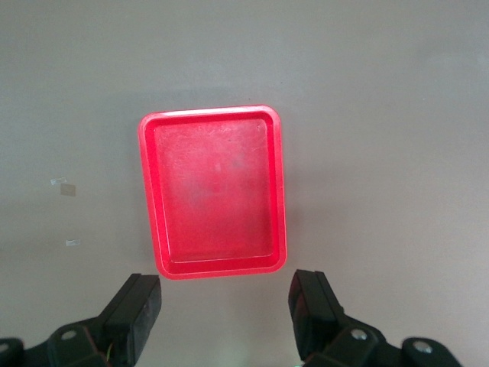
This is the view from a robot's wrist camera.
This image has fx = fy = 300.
The red tray is roughly 0.266 meters across.
